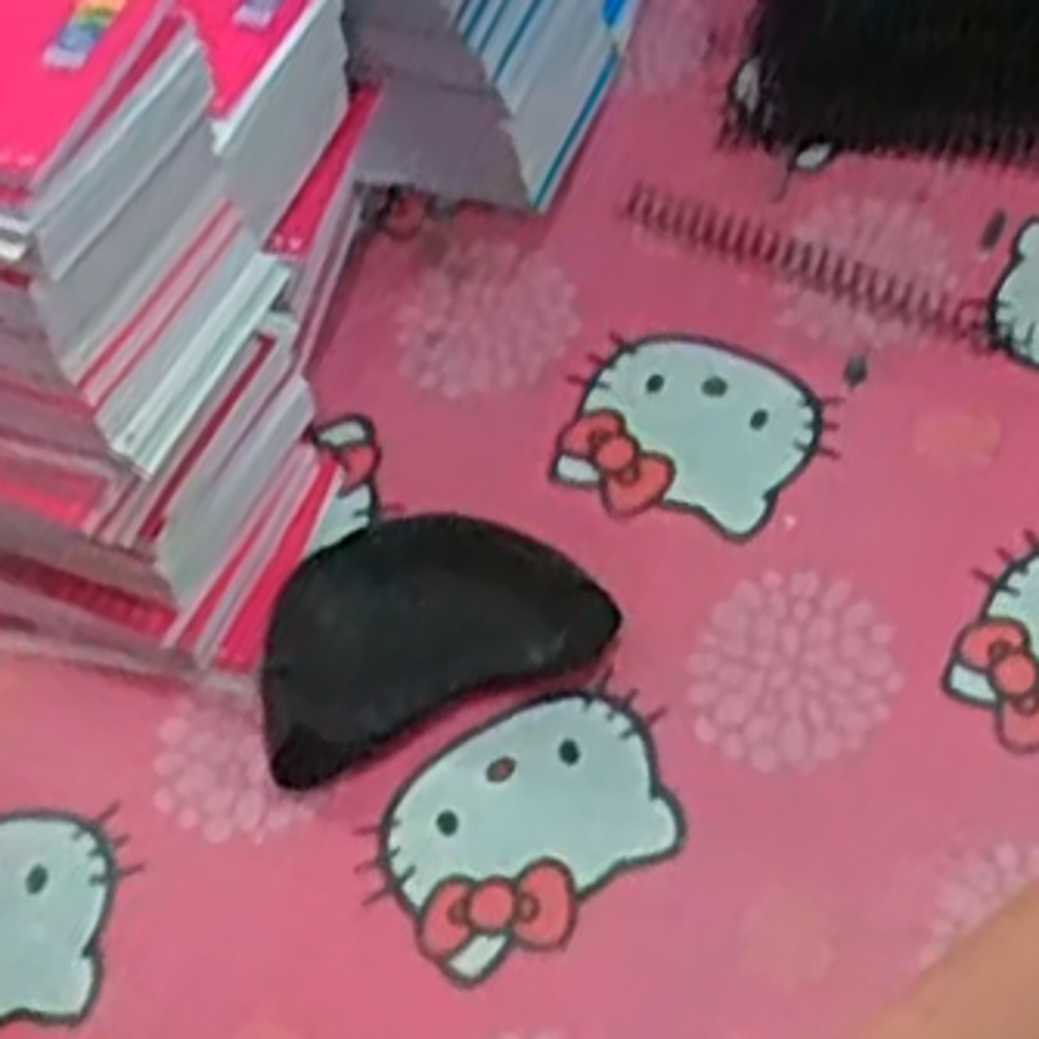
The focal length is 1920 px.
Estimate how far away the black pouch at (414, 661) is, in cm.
57.3
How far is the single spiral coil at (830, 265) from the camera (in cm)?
65.9
